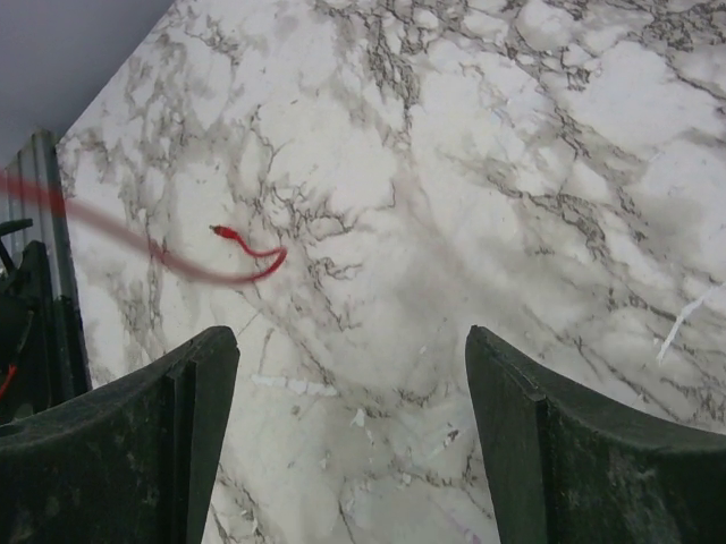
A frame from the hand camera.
the spot at (174,500) observed depth	101mm
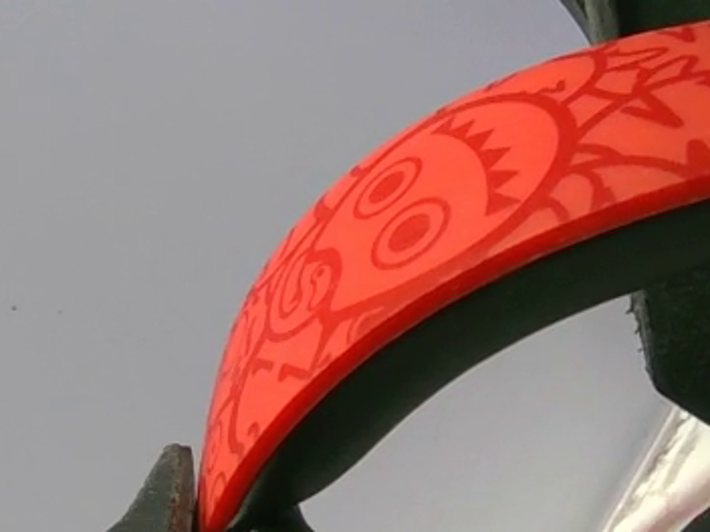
the spot at (704,131) observed depth	85mm
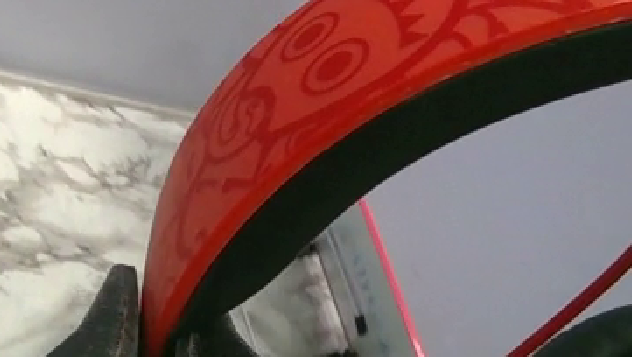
the spot at (599,168) observed depth	910mm
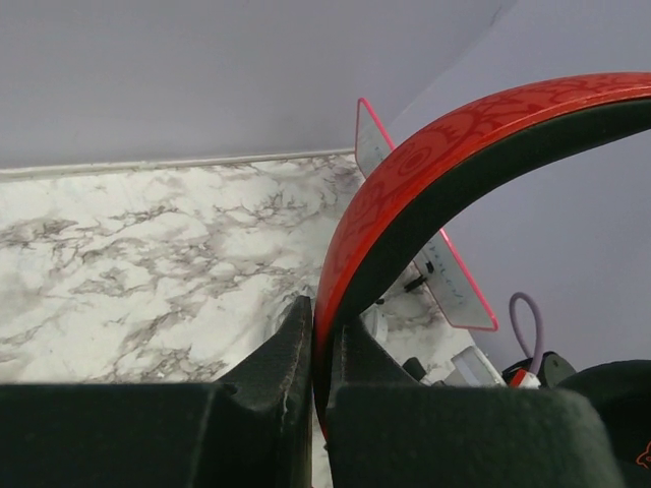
the spot at (578,285) observed depth	825mm
